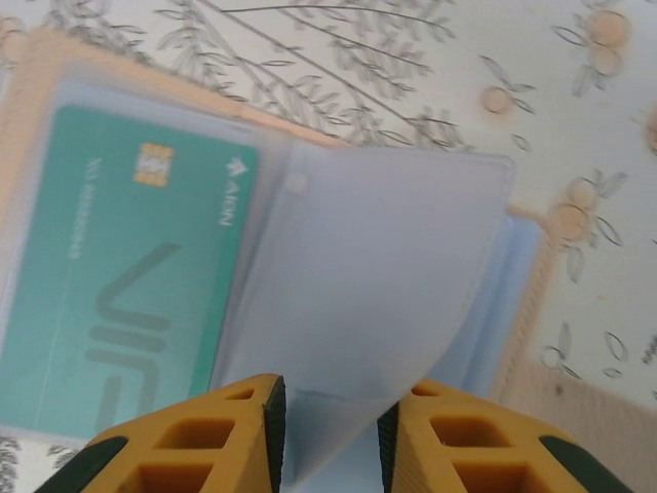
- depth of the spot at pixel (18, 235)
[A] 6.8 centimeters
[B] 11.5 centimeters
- B
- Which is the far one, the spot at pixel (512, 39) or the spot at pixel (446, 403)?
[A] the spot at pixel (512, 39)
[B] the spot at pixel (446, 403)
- A
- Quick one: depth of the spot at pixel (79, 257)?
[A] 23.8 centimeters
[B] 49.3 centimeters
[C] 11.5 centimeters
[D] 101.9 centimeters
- C
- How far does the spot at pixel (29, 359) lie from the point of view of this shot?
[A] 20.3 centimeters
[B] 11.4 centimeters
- B
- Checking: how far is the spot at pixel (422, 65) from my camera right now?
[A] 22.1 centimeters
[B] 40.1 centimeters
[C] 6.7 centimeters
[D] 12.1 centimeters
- D
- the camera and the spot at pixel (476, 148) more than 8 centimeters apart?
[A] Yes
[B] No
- A
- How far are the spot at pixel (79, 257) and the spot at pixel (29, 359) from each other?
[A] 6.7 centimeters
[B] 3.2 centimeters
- B
